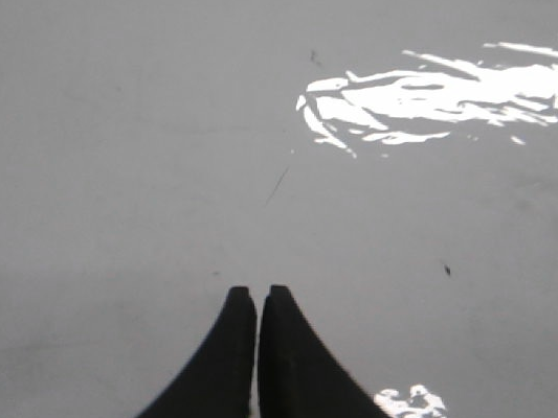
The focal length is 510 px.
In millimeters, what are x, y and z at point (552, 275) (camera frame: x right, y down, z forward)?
(90, 22, 178)

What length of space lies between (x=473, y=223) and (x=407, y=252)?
0.083 feet

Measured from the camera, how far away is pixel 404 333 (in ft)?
0.569

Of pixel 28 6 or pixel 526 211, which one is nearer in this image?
pixel 526 211

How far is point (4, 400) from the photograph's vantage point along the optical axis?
0.554 ft

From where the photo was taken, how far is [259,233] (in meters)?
0.183

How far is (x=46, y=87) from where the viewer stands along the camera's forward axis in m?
0.201

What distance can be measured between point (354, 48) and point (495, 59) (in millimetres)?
54

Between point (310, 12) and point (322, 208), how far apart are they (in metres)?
0.084

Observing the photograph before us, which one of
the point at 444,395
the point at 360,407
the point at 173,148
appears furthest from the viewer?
the point at 173,148

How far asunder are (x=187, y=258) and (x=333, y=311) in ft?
0.174

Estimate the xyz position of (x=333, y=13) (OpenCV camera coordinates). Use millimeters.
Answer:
(22, -80, 208)

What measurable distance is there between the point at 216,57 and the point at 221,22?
17 millimetres

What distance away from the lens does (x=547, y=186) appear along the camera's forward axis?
0.611ft

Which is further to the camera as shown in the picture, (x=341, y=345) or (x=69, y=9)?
(x=69, y=9)

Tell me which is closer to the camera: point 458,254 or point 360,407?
point 360,407

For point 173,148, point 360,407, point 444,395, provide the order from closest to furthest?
1. point 360,407
2. point 444,395
3. point 173,148

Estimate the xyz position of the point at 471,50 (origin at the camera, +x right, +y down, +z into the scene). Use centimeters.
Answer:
(7.5, -6.2, 20.2)

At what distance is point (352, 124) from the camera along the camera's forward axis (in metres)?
0.194

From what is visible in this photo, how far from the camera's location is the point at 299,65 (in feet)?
0.661

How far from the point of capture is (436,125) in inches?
7.61

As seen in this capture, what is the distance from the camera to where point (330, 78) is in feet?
0.655

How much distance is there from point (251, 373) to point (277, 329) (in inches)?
0.49
